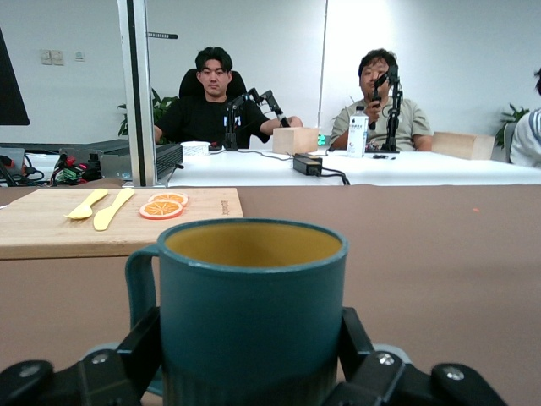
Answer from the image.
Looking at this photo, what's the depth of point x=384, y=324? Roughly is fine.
~254 millimeters
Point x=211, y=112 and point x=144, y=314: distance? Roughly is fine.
~1730 millimeters
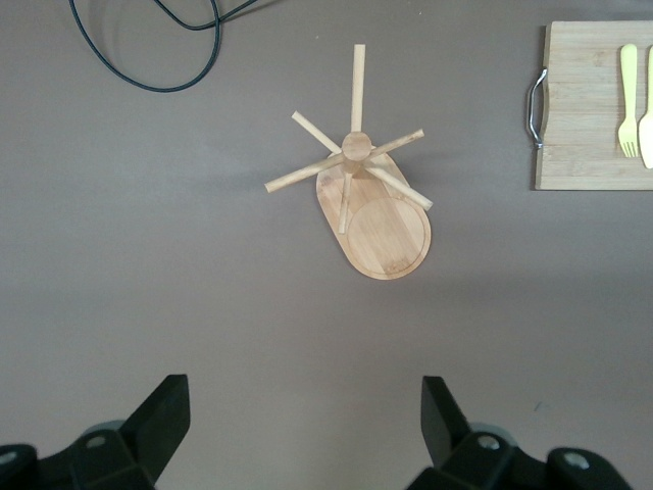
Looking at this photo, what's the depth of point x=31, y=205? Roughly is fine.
~622 millimeters
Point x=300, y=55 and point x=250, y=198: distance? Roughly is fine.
~227 millimeters
